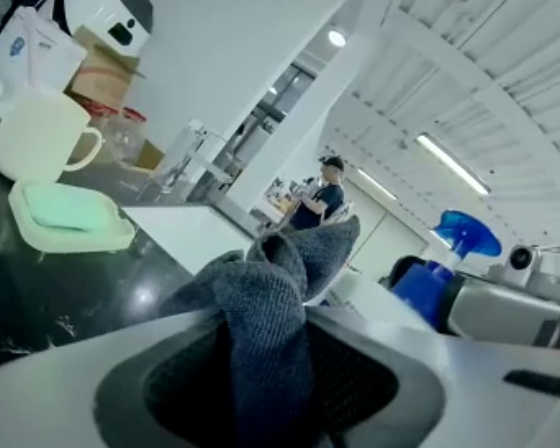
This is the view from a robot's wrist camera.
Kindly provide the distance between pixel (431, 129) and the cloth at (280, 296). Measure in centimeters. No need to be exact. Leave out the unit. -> 359
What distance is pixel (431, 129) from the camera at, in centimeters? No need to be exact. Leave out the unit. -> 283
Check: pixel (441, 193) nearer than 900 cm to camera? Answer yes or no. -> Yes.
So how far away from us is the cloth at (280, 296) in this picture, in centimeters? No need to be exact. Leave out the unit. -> 9
